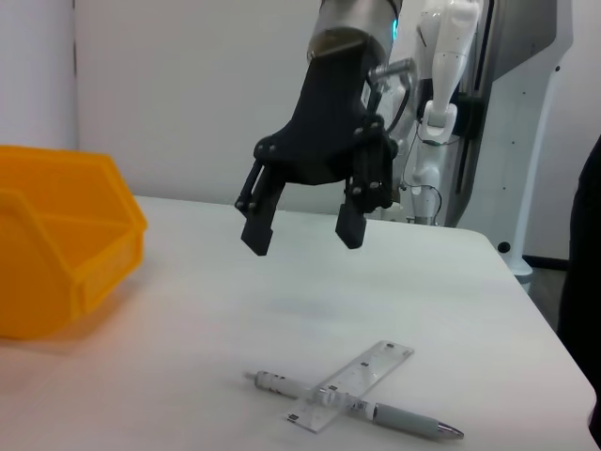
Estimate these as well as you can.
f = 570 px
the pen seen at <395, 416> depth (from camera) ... 14 inches
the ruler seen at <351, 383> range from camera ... 16 inches
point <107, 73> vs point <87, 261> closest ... Point <87, 261>
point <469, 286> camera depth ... 24 inches
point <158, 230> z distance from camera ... 28 inches
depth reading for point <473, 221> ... 82 inches
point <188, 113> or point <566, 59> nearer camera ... Point <188, 113>
